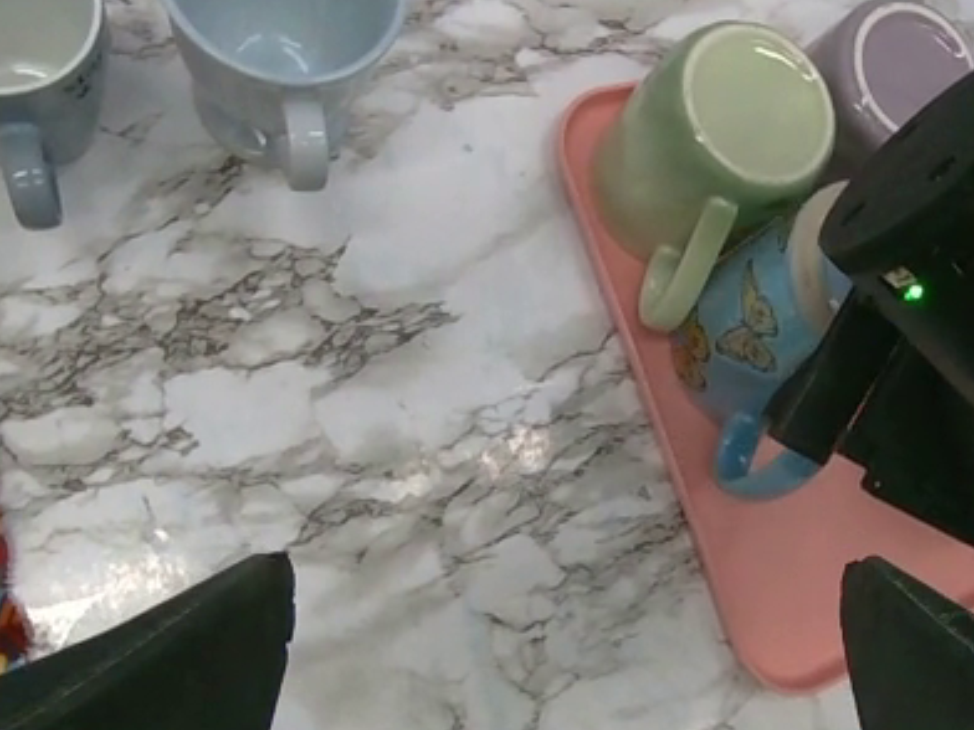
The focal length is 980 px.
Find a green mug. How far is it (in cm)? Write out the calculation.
Location: (724, 135)
Endpoints: (621, 242), (804, 56)
Apparent size = sqrt((804 - 621)^2 + (242 - 56)^2) = 261 px
Physical size: about 11.3 cm
Depth = focal length * physical size / apparent size = 980 * 11.3 / 261 = 42.4 cm
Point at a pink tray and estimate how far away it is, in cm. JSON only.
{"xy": [773, 557], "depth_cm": 47.5}
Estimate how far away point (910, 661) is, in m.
0.117
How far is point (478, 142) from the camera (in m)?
0.454
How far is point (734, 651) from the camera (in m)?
0.459
